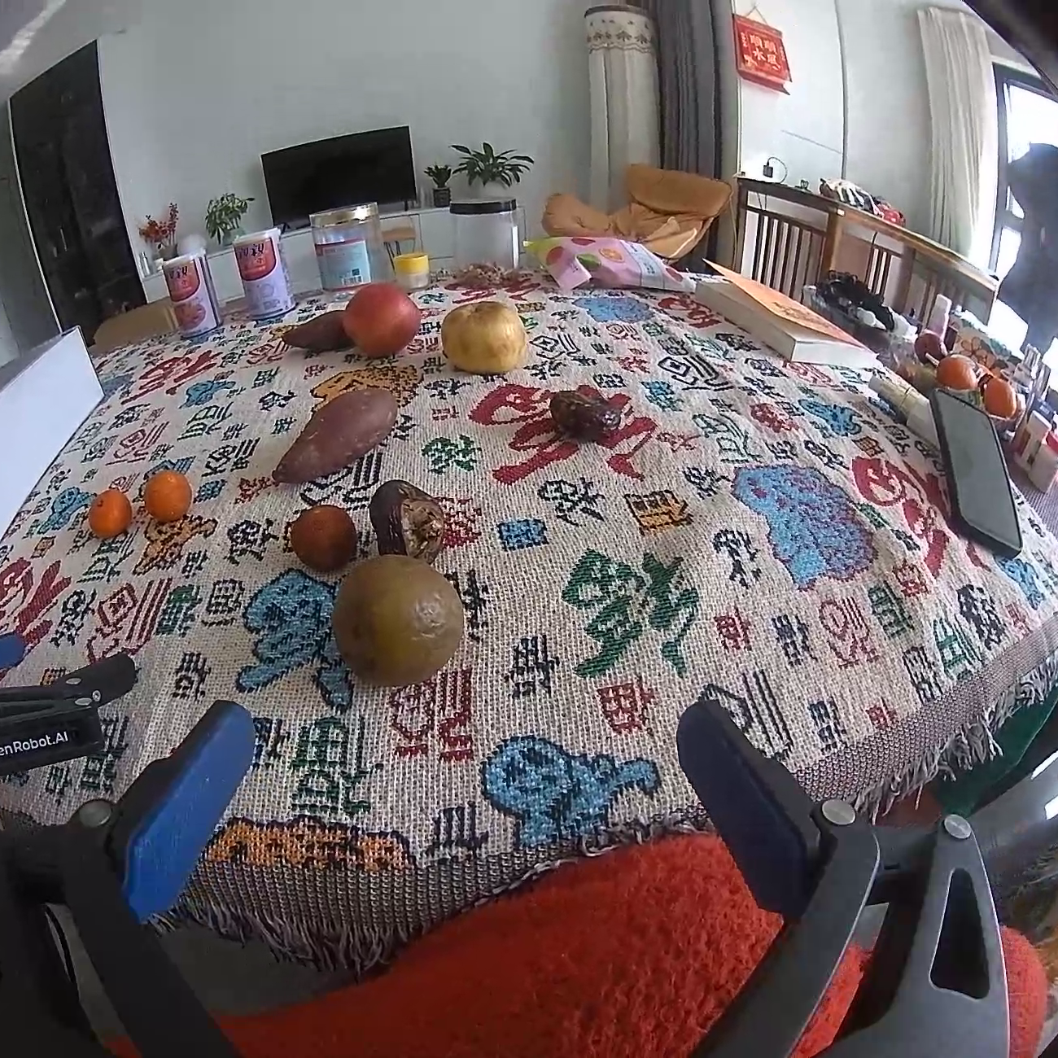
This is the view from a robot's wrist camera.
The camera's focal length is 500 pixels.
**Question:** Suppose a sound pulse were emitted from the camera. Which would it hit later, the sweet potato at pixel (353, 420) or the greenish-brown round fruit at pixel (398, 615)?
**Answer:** the sweet potato

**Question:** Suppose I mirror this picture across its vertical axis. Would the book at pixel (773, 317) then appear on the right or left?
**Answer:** left

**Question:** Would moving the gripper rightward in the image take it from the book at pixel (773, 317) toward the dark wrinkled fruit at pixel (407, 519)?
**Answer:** no

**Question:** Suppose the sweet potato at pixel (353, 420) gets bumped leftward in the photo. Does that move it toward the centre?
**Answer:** no

